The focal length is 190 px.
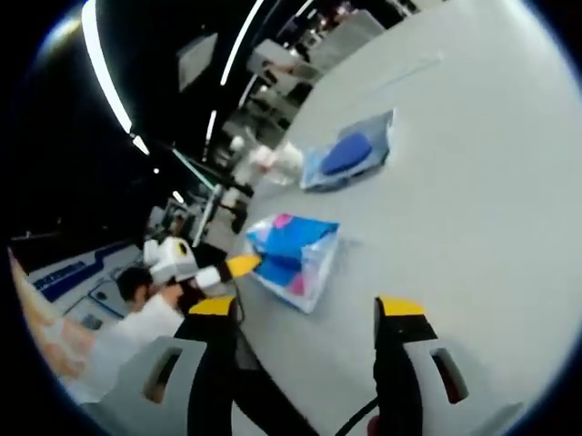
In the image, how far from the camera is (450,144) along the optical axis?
0.152m

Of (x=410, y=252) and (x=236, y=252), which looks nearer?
(x=410, y=252)

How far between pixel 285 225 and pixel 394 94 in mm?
305

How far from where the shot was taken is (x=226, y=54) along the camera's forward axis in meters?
2.732

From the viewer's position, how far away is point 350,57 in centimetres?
68.6

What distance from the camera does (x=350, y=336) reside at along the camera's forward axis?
0.157 m

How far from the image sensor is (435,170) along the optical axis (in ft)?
0.532

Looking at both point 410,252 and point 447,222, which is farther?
point 410,252

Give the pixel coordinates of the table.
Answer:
[473,182]

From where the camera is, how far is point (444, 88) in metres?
0.176

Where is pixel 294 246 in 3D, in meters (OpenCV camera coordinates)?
(-0.007, 0.039, 0.226)

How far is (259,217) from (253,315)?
0.304 meters

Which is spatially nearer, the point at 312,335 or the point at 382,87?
the point at 312,335

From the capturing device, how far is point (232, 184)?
84.2cm

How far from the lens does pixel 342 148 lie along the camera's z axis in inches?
12.40

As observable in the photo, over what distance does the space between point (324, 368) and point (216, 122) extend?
4.983m

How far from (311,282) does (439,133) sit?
230 mm

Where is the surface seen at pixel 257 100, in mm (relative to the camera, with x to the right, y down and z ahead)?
(-985, -2625, 3847)
